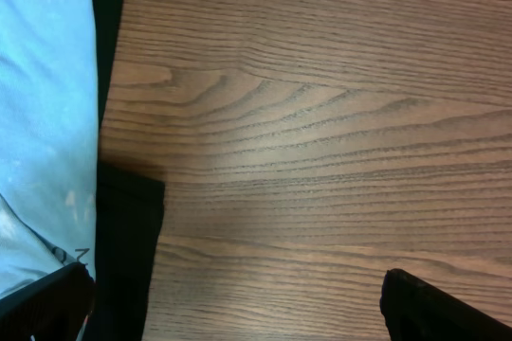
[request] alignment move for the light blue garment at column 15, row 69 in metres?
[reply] 0.148 m to the left; 0.044 m up
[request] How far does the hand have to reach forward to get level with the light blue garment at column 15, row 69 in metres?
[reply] About 0.142 m
